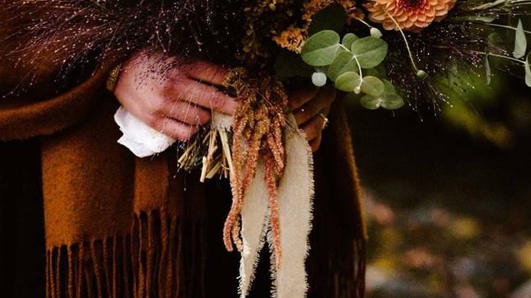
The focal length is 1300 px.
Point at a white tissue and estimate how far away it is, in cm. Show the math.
Position in the image: (140, 136)
Endpoints: (113, 117), (162, 151)
Size in pixels = √((162 − 113)² + (151 − 117)²) = 60 px
Actual size ≈ 5.5 cm
Depth = focal length × actual size ÷ size in pixels = 1300 × 5.5 ÷ 60 = 119.2 cm
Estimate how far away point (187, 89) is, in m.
1.189
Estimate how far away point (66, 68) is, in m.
1.195
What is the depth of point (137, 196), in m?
1.224
